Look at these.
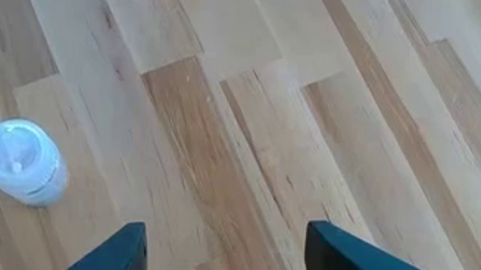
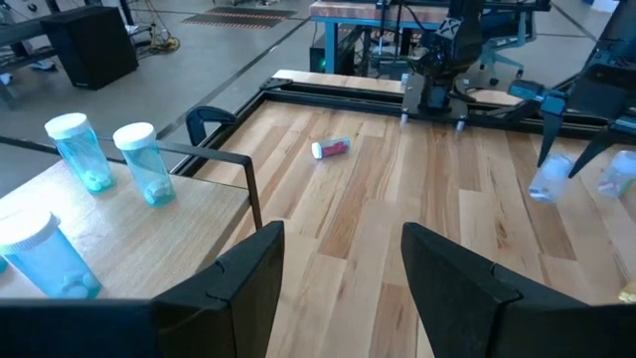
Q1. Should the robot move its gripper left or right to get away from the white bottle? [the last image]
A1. left

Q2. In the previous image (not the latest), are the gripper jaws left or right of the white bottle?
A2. right

